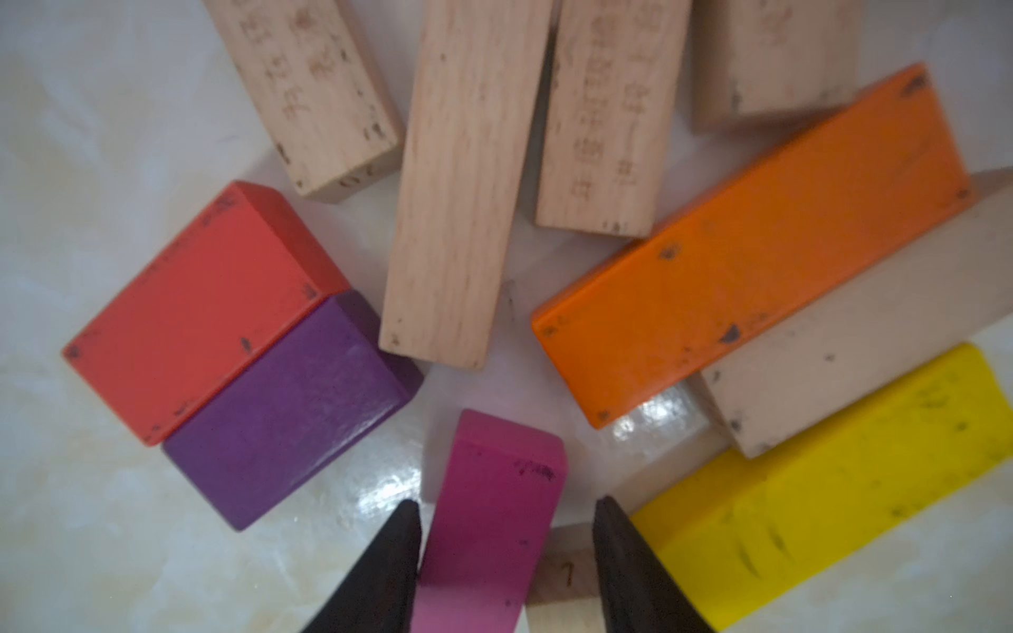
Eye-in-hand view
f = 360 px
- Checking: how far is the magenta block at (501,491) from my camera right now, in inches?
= 3
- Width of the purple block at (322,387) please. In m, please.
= 0.03
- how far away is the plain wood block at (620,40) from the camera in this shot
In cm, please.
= 7
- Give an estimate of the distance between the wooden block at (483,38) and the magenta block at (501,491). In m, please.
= 0.09
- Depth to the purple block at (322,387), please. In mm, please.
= 84
